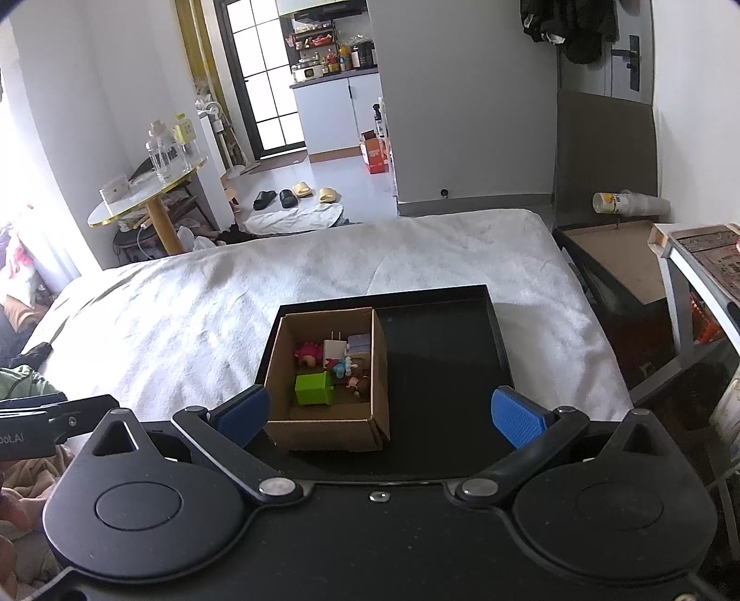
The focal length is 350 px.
How wide is the green box near (x=314, y=389), for grasping purposes?
a. 55 mm b. 29 mm c. 107 mm d. 15 mm
a. 55 mm
What's the distance to the cardboard box near (x=355, y=424) from the camera position?
a. 208 mm b. 375 mm
b. 375 mm
What's the camera depth reading for the green box near (x=314, y=389)?
a. 136 mm b. 466 mm c. 252 mm
b. 466 mm
Which is more close to camera, the white blanket near (x=170, y=334) or the black tray?
a. the black tray b. the white blanket
a. the black tray
